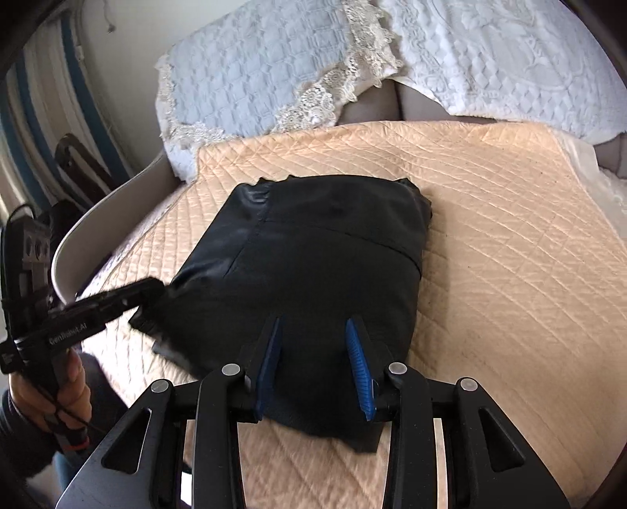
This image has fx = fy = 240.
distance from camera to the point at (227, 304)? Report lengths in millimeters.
169
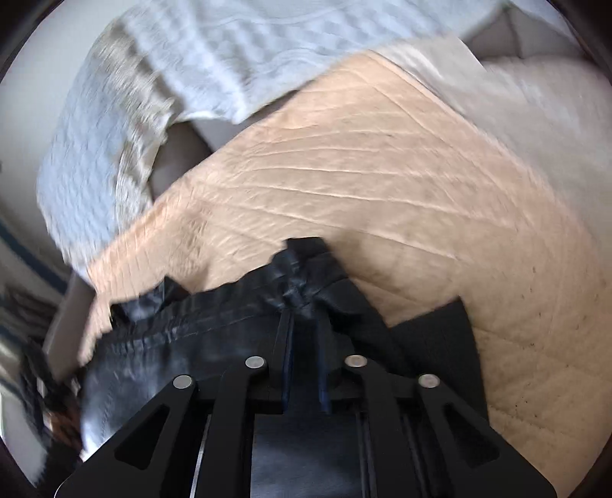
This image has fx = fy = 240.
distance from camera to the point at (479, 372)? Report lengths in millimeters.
68
